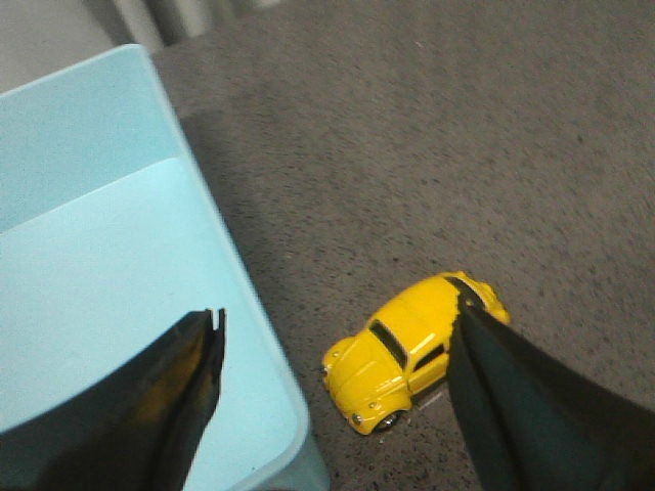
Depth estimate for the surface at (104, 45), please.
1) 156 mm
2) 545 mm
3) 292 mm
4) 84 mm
2) 545 mm
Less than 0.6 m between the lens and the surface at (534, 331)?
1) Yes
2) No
1) Yes
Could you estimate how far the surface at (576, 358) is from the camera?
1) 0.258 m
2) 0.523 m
1) 0.258 m
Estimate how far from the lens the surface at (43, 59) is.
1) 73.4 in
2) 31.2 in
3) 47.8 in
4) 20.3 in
4) 20.3 in
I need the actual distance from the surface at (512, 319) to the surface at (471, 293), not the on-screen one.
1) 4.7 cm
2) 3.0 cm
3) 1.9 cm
2) 3.0 cm
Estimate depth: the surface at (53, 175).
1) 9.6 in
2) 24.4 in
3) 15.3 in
3) 15.3 in
